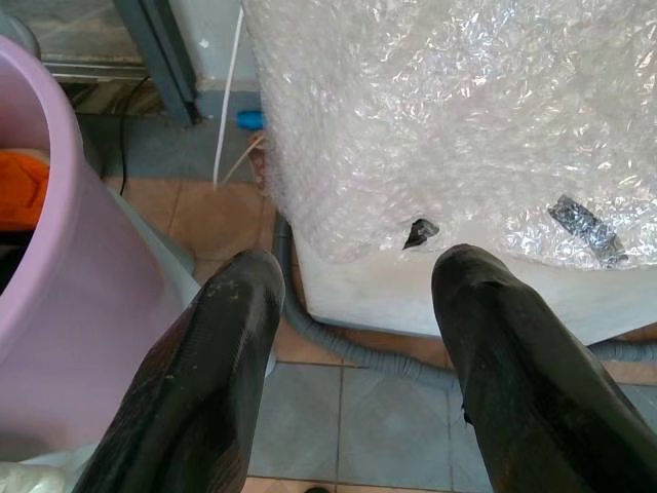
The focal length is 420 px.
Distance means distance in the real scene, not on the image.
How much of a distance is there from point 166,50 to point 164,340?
90.5cm

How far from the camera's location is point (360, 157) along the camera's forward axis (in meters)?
0.24

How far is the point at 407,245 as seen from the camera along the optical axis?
0.990 feet

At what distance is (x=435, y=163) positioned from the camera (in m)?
0.23

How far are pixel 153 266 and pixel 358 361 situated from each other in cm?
46.4

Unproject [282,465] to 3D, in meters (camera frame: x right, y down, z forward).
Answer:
(-0.086, 0.377, 0.721)

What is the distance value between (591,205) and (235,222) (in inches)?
29.41

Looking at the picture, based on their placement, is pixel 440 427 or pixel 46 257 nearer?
pixel 46 257

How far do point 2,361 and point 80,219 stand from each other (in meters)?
0.09

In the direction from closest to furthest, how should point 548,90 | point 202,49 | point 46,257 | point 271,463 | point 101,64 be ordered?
point 548,90
point 46,257
point 271,463
point 202,49
point 101,64

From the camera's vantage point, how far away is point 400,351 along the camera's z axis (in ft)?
2.58

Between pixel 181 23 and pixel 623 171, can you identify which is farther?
pixel 181 23

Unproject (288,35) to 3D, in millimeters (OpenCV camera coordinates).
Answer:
(-20, -98, 193)

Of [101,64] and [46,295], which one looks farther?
[101,64]

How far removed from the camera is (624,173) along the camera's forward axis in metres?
0.20

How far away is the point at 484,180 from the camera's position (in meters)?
0.23

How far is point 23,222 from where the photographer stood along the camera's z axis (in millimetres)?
321

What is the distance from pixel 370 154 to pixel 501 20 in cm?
9.2

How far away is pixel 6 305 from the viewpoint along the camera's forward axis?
0.20 meters

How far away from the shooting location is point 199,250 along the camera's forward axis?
0.86m

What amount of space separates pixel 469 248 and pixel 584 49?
0.363ft

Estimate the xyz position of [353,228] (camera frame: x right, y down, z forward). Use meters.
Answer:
(0.015, -0.013, 0.293)

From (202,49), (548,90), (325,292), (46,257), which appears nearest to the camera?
(548,90)
